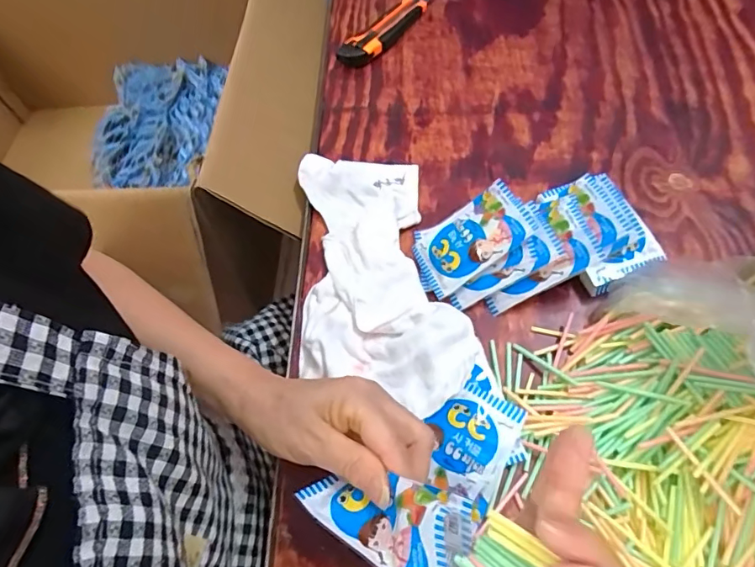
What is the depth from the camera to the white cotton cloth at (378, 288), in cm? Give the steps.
Edge pixels: (415, 164), (415, 416)
Actual span across the line of sight ≈ 22.9 cm
Span in the image = 416 − 164 = 252 px
Focal length ≈ 500 px
Depth = focal length × actual span / span in the image = 500 × 22.9 / 252 = 45.4 cm
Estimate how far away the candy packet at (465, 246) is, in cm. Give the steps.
Edge pixels: (419, 272), (524, 204)
Actual span across the line of sight ≈ 11.2 cm
Span in the image = √((524 − 419)² + (272 − 204)²) = 125 px
Depth = focal length × actual span / span in the image = 500 × 11.2 / 125 = 44.8 cm
